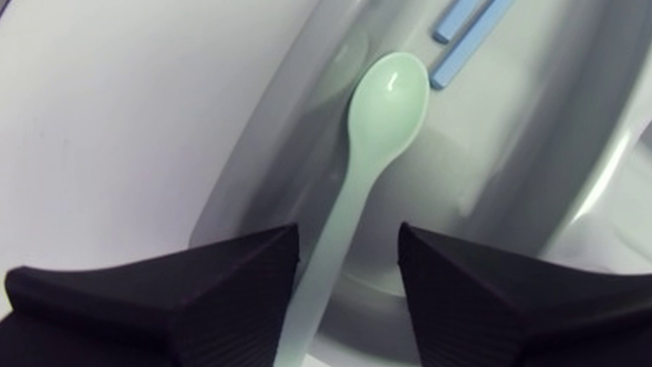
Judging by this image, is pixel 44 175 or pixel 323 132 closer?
pixel 323 132

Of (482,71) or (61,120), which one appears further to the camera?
(61,120)

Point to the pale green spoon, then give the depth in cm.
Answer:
(385, 102), 10.9 cm

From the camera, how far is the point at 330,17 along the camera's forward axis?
91 mm

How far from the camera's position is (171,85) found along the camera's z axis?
139 mm

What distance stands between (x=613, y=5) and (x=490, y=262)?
115mm

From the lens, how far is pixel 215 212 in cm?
10.1

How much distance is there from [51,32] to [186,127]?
100 mm

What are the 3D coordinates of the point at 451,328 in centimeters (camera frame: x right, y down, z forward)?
(2.2, 2.7, 6.4)

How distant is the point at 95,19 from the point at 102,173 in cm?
7.0

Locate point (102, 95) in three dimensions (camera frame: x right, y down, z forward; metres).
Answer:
(-0.098, -0.035, 0.144)

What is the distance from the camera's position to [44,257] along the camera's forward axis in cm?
15.8

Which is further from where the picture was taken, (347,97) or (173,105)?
(173,105)

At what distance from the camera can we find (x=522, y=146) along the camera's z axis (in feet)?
0.397

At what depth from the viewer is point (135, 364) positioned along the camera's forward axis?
1.41 inches

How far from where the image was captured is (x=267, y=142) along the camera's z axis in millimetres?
101

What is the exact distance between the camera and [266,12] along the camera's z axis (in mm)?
131

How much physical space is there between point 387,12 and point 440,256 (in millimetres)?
81
